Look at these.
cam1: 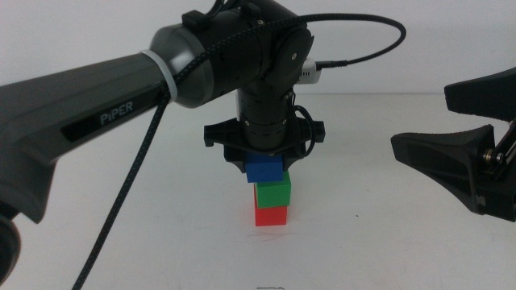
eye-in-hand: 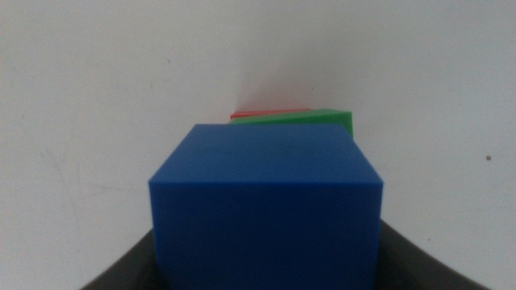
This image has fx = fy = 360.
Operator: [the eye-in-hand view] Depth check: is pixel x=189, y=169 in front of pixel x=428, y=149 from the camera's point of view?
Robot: yes
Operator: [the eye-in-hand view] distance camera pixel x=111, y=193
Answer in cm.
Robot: 24.4 cm
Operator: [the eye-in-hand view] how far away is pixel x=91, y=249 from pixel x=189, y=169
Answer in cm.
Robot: 18.7 cm
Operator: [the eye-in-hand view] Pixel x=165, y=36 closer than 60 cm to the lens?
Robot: yes
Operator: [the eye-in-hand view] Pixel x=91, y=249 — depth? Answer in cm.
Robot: 24.8 cm
